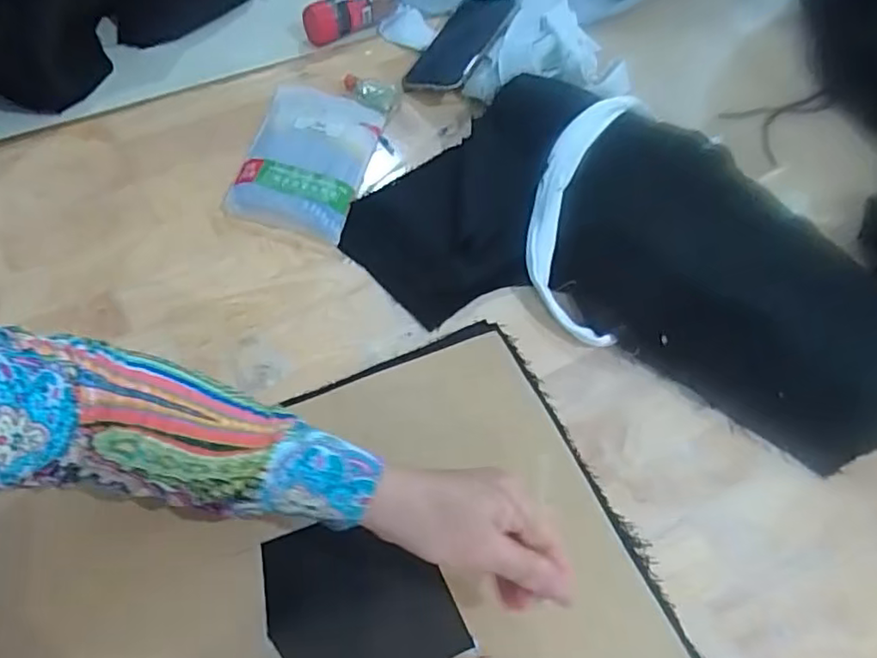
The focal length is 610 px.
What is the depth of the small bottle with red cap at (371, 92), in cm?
63.6
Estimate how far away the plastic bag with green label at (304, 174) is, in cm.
59.4
